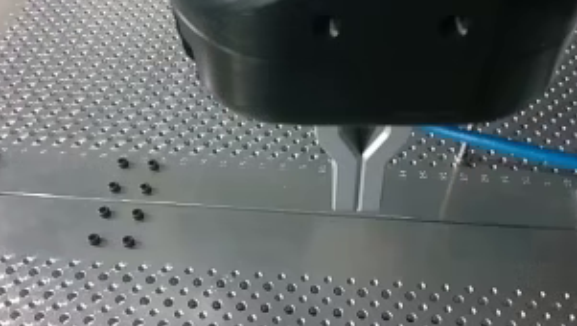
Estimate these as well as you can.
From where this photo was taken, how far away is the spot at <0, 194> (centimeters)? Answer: The camera is 56.4 centimeters from the spot at <0, 194>.
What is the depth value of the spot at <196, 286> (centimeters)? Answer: 49.4 centimeters or so.
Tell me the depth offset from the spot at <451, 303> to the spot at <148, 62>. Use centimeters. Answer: Looks like 21.1 centimeters.
